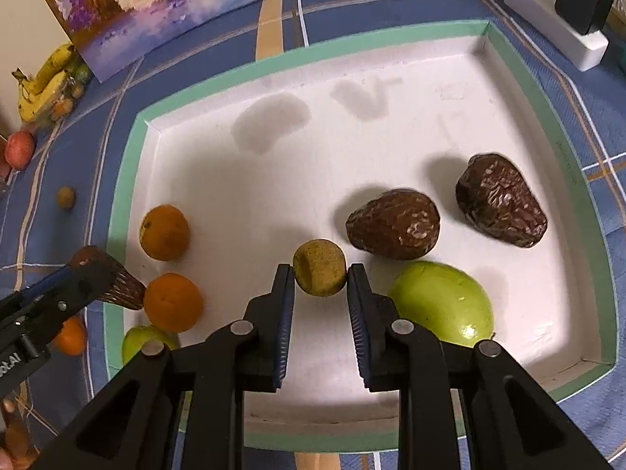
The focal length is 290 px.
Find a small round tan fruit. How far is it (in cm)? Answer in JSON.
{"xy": [320, 267], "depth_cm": 11.4}
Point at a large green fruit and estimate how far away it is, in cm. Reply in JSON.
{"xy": [442, 311], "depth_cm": 9.7}
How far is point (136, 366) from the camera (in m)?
0.06
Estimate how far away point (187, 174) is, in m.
0.20
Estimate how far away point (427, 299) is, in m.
0.10
